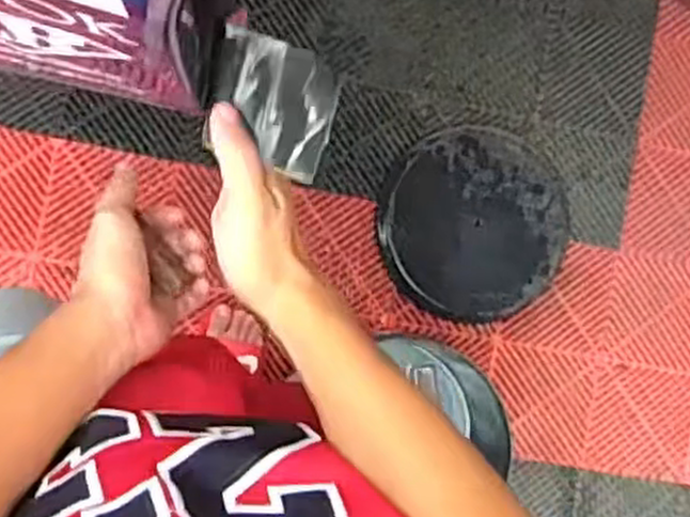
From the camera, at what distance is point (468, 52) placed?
1485 mm

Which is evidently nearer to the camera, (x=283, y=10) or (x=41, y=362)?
(x=41, y=362)

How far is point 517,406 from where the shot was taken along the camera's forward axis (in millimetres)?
1470

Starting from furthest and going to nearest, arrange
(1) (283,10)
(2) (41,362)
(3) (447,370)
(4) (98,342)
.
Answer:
(1) (283,10) > (3) (447,370) > (4) (98,342) > (2) (41,362)

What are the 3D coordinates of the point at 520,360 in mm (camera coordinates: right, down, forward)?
(308, 179, 1464)

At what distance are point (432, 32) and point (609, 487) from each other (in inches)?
33.97

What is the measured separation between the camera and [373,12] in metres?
1.451

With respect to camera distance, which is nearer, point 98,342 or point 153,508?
point 153,508

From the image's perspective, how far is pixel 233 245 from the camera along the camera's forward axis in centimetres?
46.5

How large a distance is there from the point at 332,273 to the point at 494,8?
55.1 cm

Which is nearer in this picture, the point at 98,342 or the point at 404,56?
the point at 98,342

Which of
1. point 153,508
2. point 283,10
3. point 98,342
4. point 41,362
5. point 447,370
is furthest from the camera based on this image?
point 283,10

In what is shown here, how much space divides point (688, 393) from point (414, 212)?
1.973ft

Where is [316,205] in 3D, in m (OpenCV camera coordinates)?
(-0.047, -0.089, 1.414)

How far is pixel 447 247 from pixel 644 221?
14.51 inches

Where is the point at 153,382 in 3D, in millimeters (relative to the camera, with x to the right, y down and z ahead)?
(-123, 80, 540)

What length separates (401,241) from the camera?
1437 millimetres

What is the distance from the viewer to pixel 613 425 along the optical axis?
1477 mm

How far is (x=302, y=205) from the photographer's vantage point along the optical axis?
139.5 cm

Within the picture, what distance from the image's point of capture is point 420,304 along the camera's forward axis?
1.441 metres

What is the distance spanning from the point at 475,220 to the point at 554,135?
0.225m

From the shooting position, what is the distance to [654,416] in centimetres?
149.2

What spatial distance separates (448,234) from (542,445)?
412 mm
